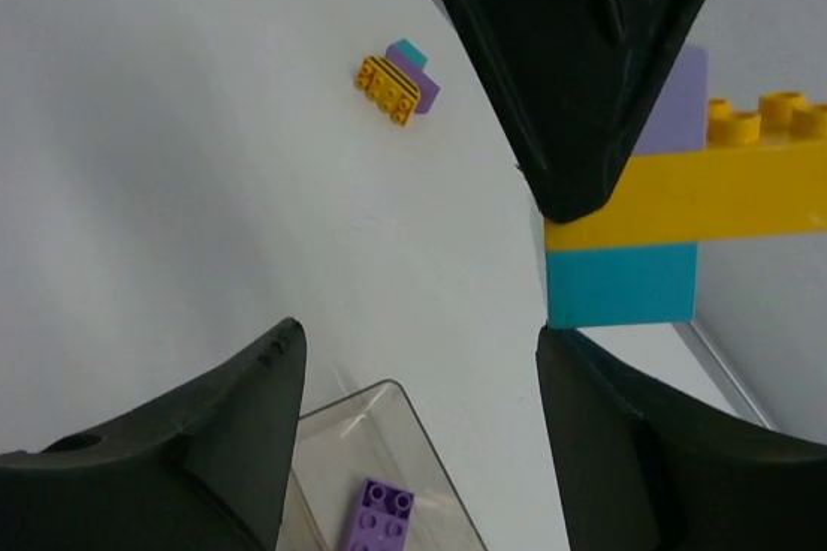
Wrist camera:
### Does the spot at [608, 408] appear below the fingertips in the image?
Yes.

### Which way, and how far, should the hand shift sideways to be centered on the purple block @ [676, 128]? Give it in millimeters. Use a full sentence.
The sideways correction needed to align the end effector with the purple block @ [676, 128] is 50 millimeters to the right.

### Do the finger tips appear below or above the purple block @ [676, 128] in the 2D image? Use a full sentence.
In the 2D image, the finger tips are below the purple block @ [676, 128].

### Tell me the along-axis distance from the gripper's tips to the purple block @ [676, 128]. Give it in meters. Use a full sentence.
Ignoring sideways offset, the purple block @ [676, 128] is ahead of the fingertips along the gripper's axis by 0.010 meters.

